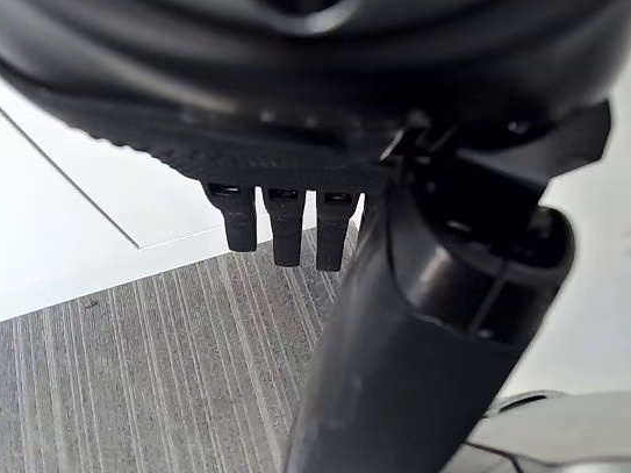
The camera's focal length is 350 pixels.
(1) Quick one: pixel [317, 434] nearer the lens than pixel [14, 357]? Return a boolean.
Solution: true
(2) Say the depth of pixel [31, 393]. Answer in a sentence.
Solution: I'd say 623 millimetres.
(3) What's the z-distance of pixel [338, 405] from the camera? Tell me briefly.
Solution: Maybe 64 millimetres.
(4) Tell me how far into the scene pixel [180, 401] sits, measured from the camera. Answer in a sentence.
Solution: Its depth is about 618 millimetres.
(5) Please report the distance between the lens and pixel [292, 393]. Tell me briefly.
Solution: Approximately 623 millimetres.
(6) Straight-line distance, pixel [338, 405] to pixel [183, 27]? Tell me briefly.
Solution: ~63 millimetres
